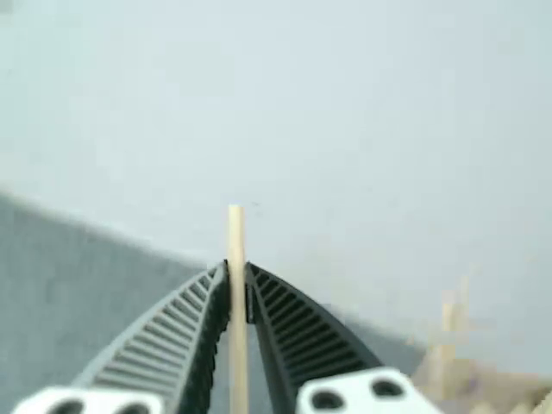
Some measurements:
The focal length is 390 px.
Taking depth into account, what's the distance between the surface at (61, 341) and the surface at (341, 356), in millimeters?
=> Roughly 305 mm.
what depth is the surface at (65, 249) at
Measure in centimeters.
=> Roughly 39.0 cm.
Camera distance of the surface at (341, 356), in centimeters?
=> Roughly 8.7 cm.
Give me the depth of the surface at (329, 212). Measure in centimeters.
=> Roughly 41.3 cm.
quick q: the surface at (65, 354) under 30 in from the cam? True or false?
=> True.
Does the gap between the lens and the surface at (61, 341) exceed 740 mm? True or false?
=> False.
